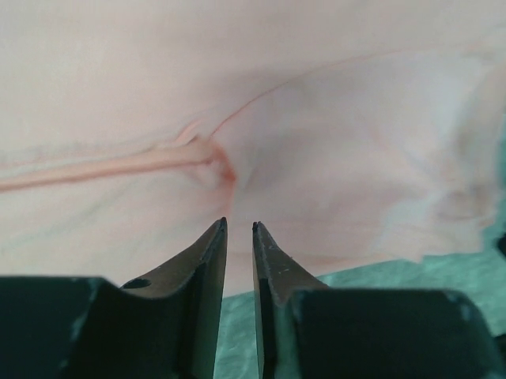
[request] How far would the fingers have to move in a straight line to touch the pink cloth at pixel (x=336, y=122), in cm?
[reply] The distance separating the pink cloth at pixel (x=336, y=122) from the fingertips is 12.8 cm.
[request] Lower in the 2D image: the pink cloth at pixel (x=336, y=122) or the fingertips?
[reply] The fingertips are lower in the 2D image.
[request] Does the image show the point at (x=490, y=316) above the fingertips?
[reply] No.
